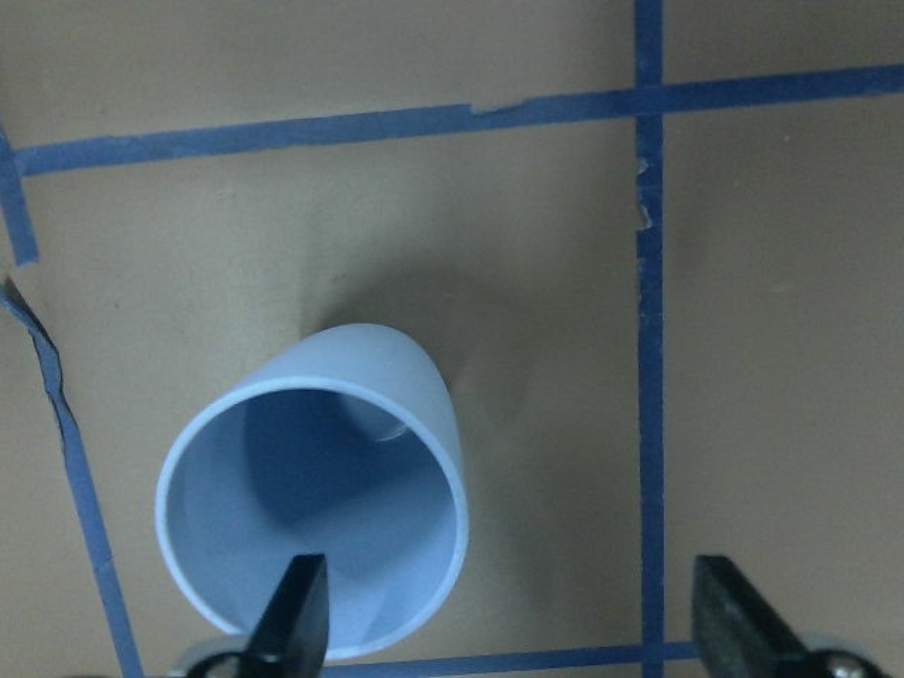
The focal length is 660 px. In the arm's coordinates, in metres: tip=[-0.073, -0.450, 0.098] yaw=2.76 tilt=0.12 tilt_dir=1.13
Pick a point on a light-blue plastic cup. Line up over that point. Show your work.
Light-blue plastic cup: at (328, 455)
Spot straight below the gripper: (489, 419)
Offset right in the image ≈ -0.063 m
Offset up in the image ≈ -0.007 m
Image right, in the arm's axes = (cos(yaw), sin(yaw)) = (cos(2.76), sin(2.76)) = (-0.928, 0.372)
Image up, in the arm's axes = (-sin(yaw), cos(yaw)) = (-0.372, -0.928)
Move = offset right × image right + offset up × image up = -0.063 × (-0.928, 0.372) + (-0.007) × (-0.372, -0.928) = (0.061, -0.017) m
Goal = tip + move = (-0.073, -0.450) + (0.061, -0.017) = (-0.012, -0.467) m
Length of the move = √(0.061² + (-0.017)²) = 0.063 m
Lined up to begin with (within 0.02 m)? 0.063 ≥ 0.02, so no
